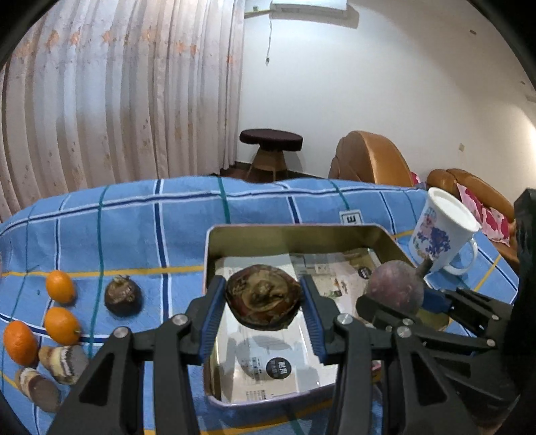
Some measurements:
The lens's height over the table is 15.9 cm.
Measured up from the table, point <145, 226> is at 3.3 cm.
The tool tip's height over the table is 5.3 cm.
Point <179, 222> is 3.4 cm above the table.
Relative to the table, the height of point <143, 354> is 8.0 cm.
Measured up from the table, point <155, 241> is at 2.1 cm.
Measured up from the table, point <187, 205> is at 4.6 cm.
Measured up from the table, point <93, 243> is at 2.4 cm.
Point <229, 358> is 0.0 cm above the table.
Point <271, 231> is 3.8 cm above the table.
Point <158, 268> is 0.0 cm above the table.
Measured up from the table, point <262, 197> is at 4.9 cm.
